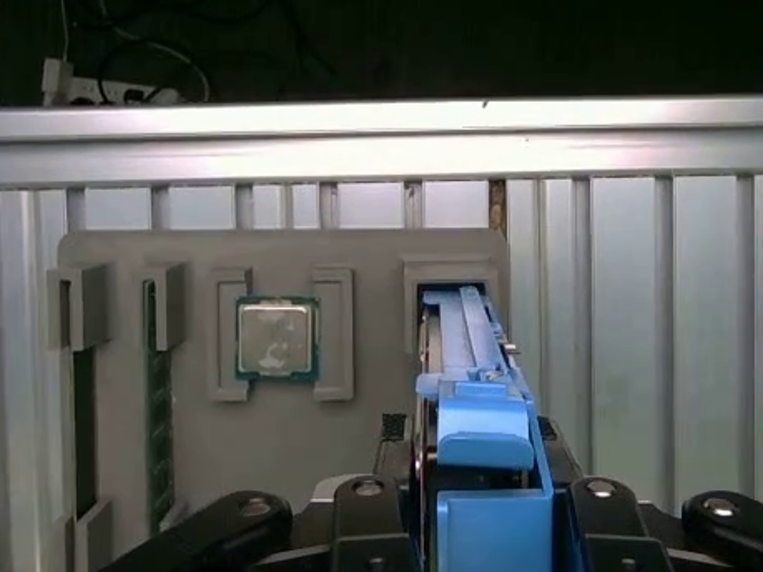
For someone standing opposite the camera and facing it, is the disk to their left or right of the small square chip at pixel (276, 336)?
left
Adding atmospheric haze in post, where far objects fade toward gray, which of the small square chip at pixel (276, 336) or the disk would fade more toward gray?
the small square chip
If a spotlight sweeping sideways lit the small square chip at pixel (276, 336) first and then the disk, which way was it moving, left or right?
right
